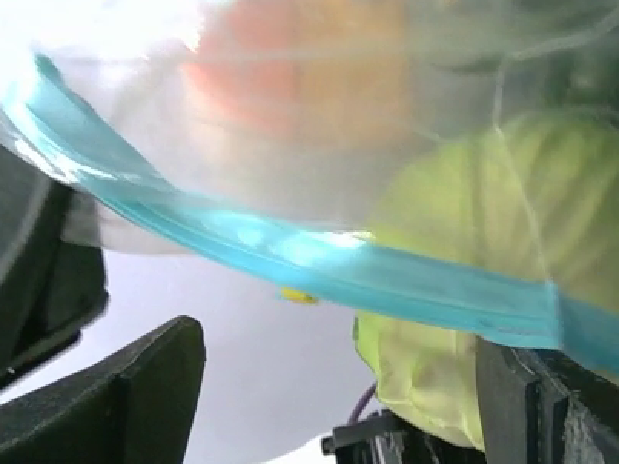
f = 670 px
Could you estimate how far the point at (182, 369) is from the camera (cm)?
~13.3 cm
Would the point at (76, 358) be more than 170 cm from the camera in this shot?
no
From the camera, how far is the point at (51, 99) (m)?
~0.139 m
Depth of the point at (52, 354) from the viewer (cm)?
~20.5 cm
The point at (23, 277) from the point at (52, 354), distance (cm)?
~4.8 cm
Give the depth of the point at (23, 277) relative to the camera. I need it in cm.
~16.5 cm
